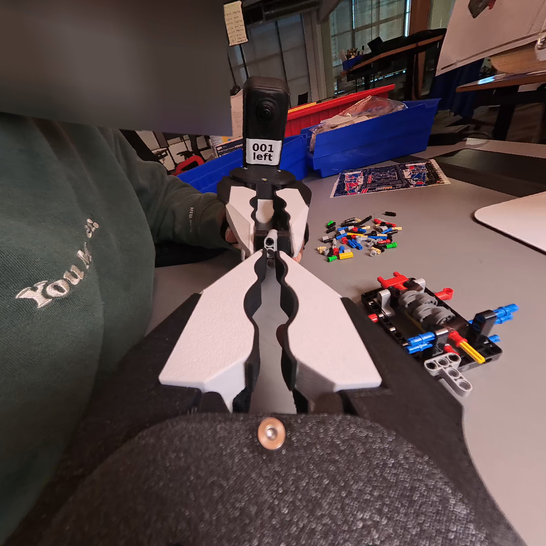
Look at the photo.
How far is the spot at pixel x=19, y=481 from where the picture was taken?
0.148 m.
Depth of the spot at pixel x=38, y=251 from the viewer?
0.190 m.
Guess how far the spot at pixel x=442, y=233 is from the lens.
0.286 m.
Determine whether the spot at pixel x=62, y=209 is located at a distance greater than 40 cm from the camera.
Nope.
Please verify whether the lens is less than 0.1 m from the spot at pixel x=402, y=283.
Nope.
